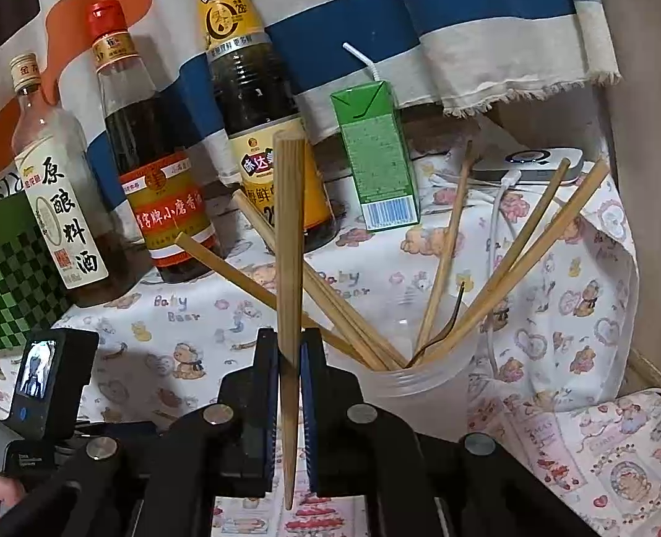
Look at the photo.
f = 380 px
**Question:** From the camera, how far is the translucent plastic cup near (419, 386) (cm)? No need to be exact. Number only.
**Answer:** 20

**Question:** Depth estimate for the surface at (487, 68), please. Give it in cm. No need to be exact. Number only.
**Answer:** 19

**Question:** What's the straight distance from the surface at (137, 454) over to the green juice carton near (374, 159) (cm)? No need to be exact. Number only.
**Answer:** 24

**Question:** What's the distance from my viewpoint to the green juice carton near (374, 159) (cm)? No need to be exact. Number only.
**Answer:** 26

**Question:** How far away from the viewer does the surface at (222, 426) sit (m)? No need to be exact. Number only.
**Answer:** 0.07

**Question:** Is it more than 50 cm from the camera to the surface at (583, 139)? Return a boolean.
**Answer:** False

